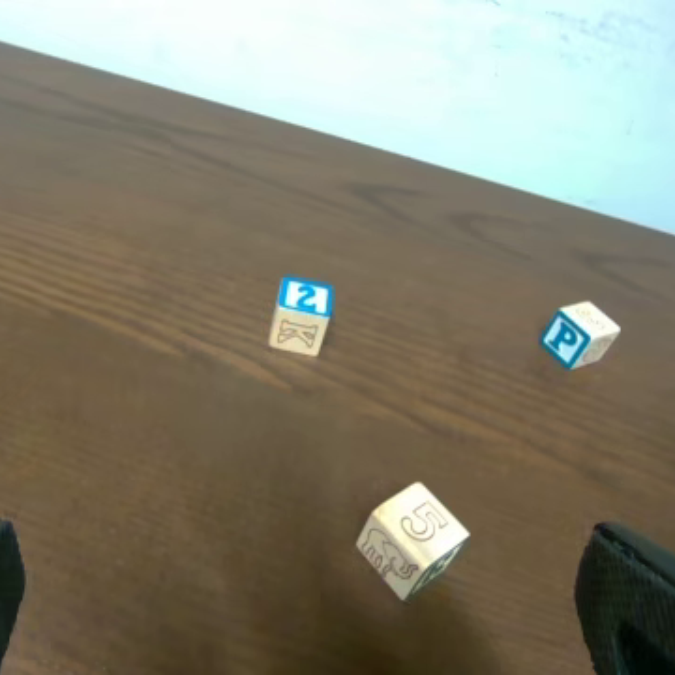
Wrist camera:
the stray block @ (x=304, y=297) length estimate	4.0 cm
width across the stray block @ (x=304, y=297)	2.8 cm
